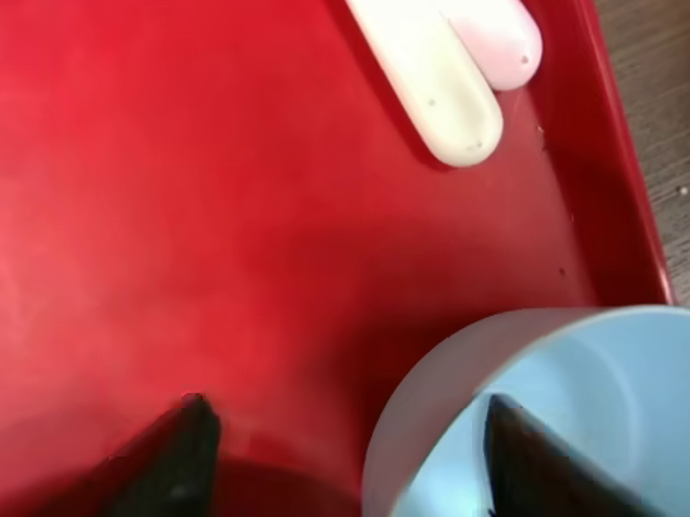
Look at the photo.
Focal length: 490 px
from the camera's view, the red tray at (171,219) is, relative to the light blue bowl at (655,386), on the left.
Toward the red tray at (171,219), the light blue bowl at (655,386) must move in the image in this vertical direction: up.
